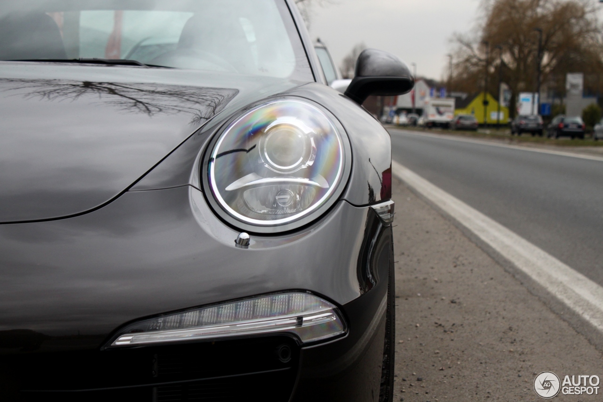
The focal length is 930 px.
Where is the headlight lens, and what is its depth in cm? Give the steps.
Pixel: (277, 163)
Endpoints: (214, 197), (342, 129)
Apparent span = √((342 − 214)² + (197 − 129)²) = 145 px
Actual span ≈ 25.1 cm
Depth = focal length × actual span / apparent span = 930 × 25.1 / 145 = 161.0 cm
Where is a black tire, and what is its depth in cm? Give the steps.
Pixel: (388, 342)
Endpoints: (386, 401), (392, 244)
Apparent span = √((392 − 386)² + (401 − 244)²) = 157 px
Actual span ≈ 29.1 cm
Depth = focal length × actual span / apparent span = 930 × 29.1 / 157 = 172.4 cm
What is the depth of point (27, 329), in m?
1.40
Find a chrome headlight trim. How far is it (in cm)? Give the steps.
Pixel: (284, 172)
Endpoints: (204, 193), (350, 150)
Apparent span = √((350 − 204)² + (193 − 150)²) = 152 px
Actual span ≈ 26.1 cm
Depth = focal length × actual span / apparent span = 930 × 26.1 / 152 = 159.7 cm
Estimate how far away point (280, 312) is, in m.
1.46
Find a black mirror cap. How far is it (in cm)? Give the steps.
Pixel: (379, 76)
Endpoints: (350, 83), (409, 70)
Apparent span = √((409 − 350)² + (83 − 70)²) = 60 px
Actual span ≈ 14.3 cm
Depth = focal length × actual span / apparent span = 930 × 14.3 / 60 = 221.7 cm
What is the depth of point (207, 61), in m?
2.20
